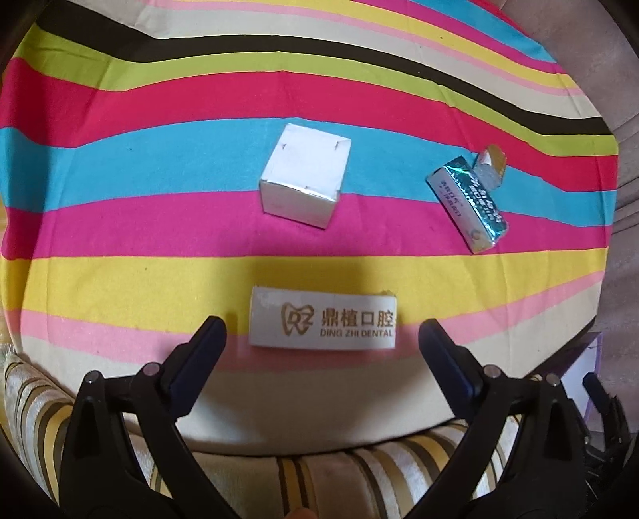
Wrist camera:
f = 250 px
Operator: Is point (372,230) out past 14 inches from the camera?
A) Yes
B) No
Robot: B
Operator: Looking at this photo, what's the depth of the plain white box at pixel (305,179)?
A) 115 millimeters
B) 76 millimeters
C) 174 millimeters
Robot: A
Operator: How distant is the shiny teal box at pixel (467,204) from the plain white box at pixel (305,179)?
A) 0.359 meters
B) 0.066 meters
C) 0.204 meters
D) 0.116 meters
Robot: D
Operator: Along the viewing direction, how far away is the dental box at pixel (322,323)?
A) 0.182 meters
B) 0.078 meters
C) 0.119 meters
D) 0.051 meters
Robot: C
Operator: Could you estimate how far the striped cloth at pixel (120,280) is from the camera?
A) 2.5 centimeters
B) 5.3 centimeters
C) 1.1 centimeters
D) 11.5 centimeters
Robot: D
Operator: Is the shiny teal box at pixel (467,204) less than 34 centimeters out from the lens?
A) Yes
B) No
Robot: A
